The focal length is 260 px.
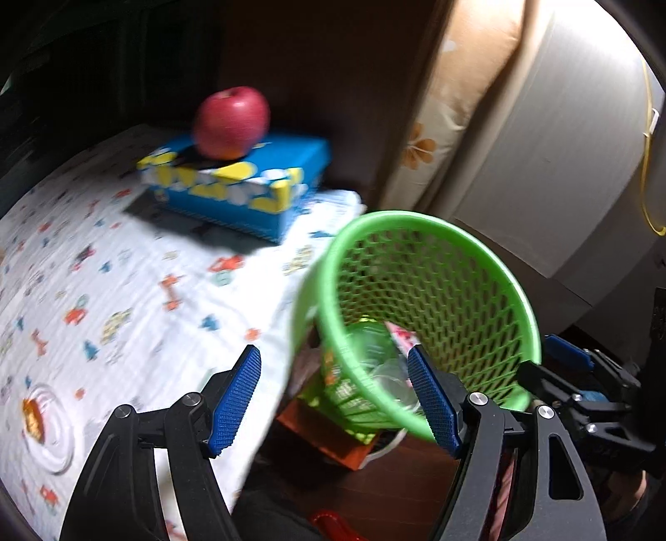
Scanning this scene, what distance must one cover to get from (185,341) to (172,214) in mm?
202

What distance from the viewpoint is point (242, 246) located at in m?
0.287

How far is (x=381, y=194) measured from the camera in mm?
405

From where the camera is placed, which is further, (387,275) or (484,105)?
(484,105)

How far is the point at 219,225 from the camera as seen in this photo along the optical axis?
0.304m

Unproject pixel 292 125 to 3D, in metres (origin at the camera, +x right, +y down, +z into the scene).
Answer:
(-0.059, -0.232, 0.324)

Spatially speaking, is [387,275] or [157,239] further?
[387,275]

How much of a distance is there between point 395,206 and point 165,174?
0.625 metres

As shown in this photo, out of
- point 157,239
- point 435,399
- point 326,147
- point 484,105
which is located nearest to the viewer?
point 435,399

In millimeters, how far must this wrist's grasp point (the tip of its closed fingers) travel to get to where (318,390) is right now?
290

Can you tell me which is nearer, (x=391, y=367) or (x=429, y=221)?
(x=429, y=221)

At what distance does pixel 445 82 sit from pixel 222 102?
49.9cm

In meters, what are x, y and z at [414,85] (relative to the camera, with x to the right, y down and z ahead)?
(0.104, -0.250, 0.239)

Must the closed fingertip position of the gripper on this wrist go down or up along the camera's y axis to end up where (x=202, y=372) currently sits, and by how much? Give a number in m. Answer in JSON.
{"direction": "down", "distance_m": 0.044}

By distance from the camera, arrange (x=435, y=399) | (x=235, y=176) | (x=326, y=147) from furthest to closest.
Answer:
(x=326, y=147) > (x=235, y=176) > (x=435, y=399)

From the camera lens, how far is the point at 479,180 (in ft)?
1.590

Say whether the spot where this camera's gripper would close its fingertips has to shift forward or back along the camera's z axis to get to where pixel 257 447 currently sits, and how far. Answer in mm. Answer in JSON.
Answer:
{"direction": "forward", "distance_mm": 38}

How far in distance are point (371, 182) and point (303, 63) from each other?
0.207 m

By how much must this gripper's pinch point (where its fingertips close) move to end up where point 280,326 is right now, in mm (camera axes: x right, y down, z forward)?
(-47, 5, 100)

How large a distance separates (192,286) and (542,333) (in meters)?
1.063

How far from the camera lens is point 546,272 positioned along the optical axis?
0.544m

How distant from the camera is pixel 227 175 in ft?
0.755

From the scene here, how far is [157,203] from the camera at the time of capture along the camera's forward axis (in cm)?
30.3

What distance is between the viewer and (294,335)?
0.227m

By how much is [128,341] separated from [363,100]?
15.53 inches

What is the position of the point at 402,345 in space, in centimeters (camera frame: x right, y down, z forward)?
(10.7, 9.4, 37.1)

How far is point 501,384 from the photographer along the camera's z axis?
0.233 meters
